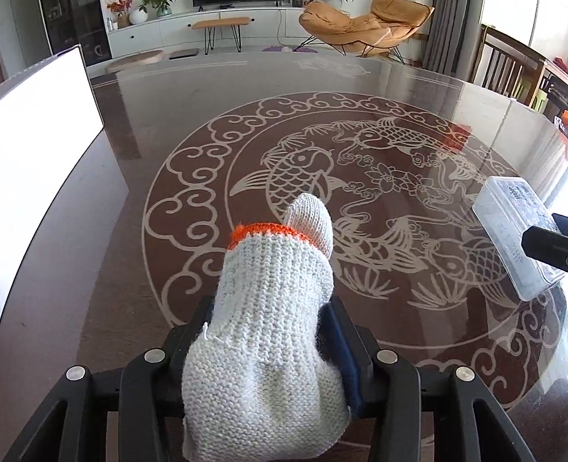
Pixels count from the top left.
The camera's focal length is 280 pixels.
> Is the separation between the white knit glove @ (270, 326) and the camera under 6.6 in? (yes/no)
yes
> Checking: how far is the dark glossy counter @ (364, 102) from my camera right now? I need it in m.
0.270
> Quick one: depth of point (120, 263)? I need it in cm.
13.4
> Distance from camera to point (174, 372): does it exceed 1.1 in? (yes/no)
yes
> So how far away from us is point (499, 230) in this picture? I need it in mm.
148
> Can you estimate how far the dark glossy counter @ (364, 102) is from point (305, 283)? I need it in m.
0.250
